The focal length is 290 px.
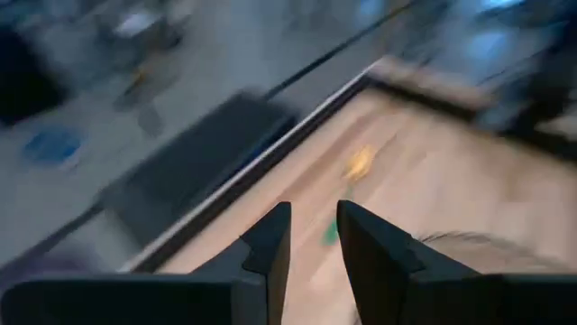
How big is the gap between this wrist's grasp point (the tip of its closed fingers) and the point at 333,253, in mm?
363

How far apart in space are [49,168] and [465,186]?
6.546 feet

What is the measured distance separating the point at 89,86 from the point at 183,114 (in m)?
0.92

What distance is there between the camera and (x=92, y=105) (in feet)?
6.80

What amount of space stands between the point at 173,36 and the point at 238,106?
241.5cm

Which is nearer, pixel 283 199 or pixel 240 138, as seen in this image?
pixel 283 199

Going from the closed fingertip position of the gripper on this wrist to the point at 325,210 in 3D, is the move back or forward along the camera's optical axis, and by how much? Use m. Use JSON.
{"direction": "forward", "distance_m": 0.398}

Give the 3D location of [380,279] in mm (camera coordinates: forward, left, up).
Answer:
(70, -22, -28)

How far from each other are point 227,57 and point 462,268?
2818 millimetres

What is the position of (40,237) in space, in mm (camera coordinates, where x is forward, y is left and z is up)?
(1305, 1132, -326)

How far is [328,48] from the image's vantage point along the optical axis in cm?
274.8

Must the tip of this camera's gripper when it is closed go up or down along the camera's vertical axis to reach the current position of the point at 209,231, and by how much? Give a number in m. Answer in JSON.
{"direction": "down", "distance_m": 0.089}

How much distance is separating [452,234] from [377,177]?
159 millimetres

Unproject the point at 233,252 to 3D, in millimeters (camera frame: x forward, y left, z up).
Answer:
(67, 13, -20)

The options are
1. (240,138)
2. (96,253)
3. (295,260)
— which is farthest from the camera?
(96,253)

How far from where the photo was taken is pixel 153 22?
8.794 feet

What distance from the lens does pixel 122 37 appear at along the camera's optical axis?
253.5 cm

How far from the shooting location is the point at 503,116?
0.64 m

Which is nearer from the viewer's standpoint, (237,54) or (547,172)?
(547,172)

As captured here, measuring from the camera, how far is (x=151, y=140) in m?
1.78

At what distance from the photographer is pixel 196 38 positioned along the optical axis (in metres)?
2.92

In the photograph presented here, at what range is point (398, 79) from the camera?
0.80 meters

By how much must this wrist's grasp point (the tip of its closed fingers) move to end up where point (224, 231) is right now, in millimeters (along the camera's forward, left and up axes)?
(370, 120, -89)

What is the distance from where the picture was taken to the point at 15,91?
5.856 ft

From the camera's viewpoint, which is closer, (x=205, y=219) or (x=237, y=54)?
(x=205, y=219)

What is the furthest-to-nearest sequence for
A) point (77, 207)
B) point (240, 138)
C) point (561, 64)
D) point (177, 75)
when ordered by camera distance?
1. point (177, 75)
2. point (77, 207)
3. point (240, 138)
4. point (561, 64)

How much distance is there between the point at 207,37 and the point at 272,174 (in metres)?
2.83
